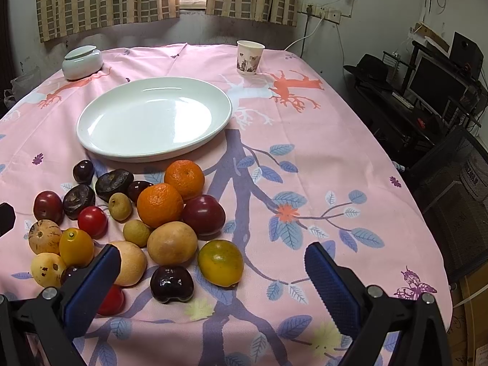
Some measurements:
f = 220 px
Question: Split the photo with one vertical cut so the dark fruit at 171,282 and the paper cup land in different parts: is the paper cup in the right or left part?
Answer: right

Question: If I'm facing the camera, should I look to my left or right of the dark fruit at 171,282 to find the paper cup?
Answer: left

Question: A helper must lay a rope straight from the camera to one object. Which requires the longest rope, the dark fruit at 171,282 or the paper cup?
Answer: the paper cup

